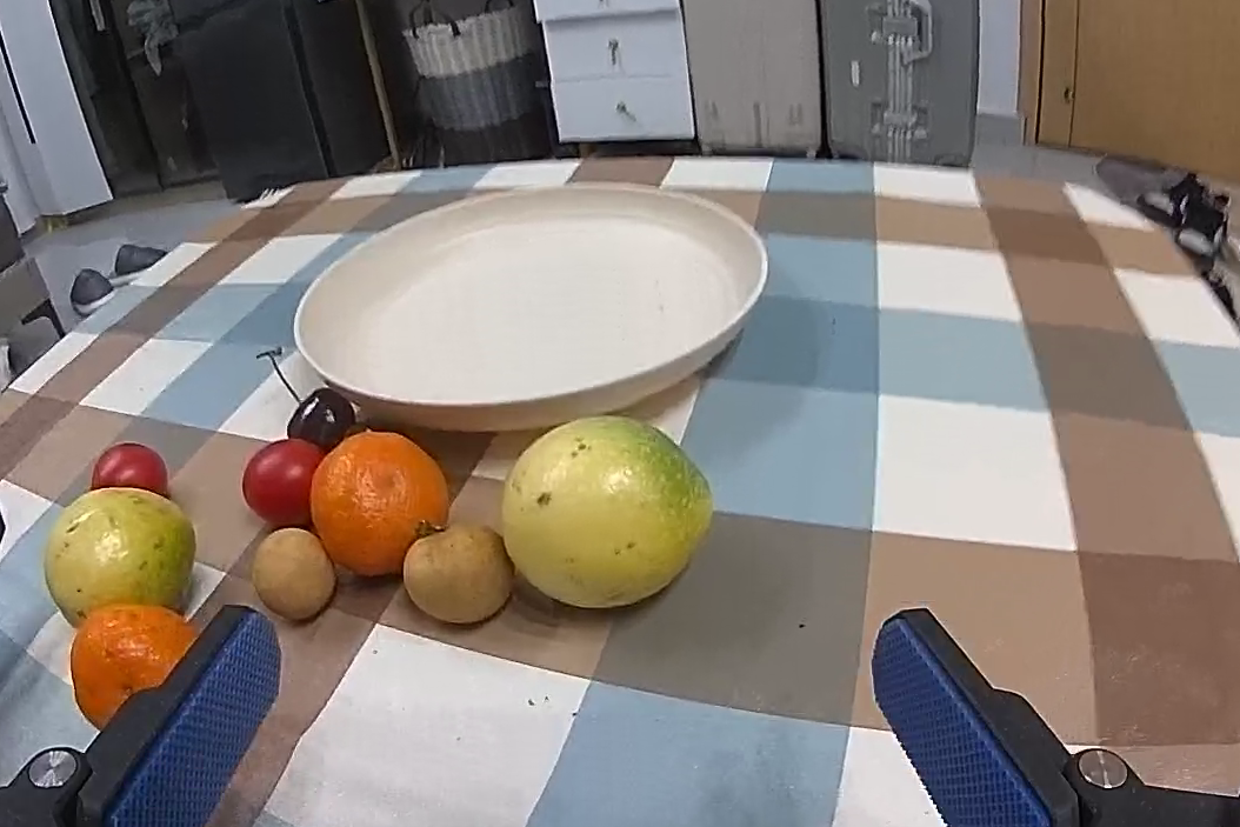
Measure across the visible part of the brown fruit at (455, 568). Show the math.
Actual size ≈ 3.1 cm
Edges: (441, 529), (475, 625)
Size in the image = √((475 - 441)² + (625 - 529)²) = 102 px
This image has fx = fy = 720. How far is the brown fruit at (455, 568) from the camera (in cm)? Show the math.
Distance from the camera = focal length · actual size / size in the image = 720 · 3.1 / 102 = 21.9 cm
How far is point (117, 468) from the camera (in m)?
0.273
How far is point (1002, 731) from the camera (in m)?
0.071
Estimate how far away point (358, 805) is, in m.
0.175
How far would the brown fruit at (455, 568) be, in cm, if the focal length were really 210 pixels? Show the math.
Distance from the camera = focal length · actual size / size in the image = 210 · 3.1 / 102 = 6.4 cm
